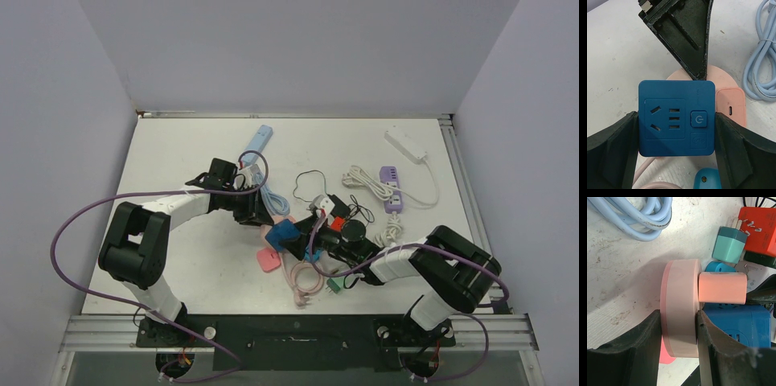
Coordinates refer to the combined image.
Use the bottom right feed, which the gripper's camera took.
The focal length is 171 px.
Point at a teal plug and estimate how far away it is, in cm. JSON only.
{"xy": [730, 245], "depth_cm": 22.9}
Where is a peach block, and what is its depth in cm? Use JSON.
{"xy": [722, 288], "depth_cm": 14.7}
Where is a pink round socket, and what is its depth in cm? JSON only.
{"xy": [680, 295], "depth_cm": 13.5}
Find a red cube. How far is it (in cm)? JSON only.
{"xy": [763, 226], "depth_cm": 23.4}
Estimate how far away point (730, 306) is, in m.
0.17
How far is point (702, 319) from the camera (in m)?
0.12
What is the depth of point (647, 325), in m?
0.10
